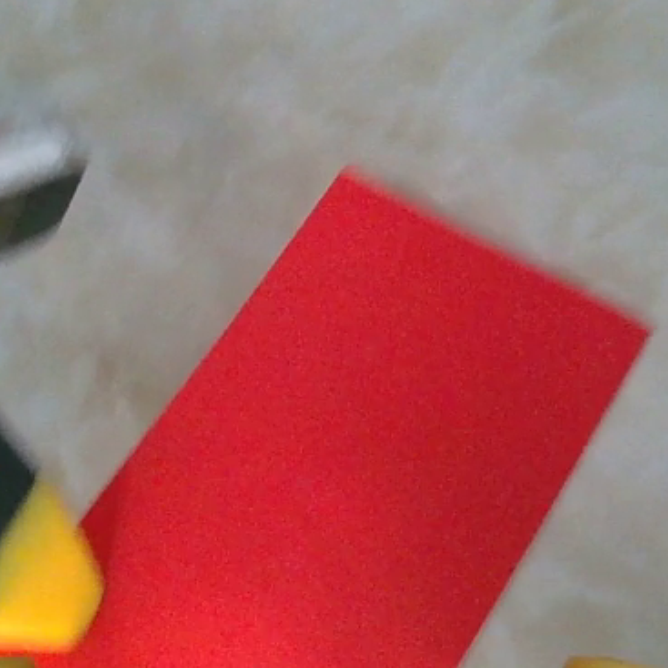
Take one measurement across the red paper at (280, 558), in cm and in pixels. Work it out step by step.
Real size ≈ 11.1 cm
Endpoints: (124, 467), (457, 662)
Size in pixels = √((457 - 124)² + (662 - 467)²) = 386 px
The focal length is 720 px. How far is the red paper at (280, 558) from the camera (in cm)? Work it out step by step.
Depth = focal length · real size / size in pixels = 720 · 11.1 / 386 = 20.7 cm
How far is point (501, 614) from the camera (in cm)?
17.7
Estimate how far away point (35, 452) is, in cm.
22.9
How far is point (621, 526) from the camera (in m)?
0.176
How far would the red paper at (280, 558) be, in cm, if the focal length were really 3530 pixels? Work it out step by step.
Depth = focal length · real size / size in pixels = 3530 · 11.1 / 386 = 101.5 cm
